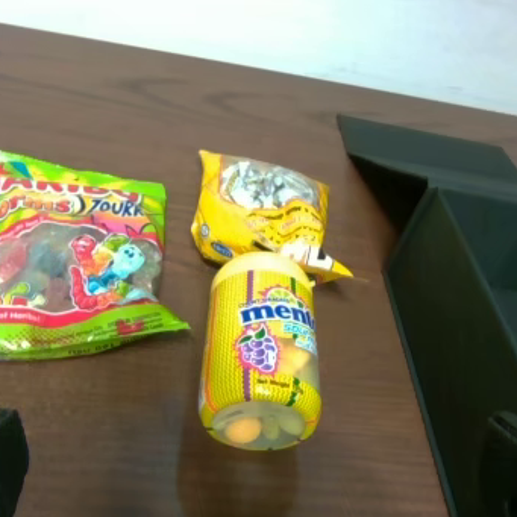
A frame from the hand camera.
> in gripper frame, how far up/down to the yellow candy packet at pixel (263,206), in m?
Shift 0.04 metres down.
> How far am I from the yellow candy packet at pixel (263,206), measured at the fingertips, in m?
0.25 metres, roughly.
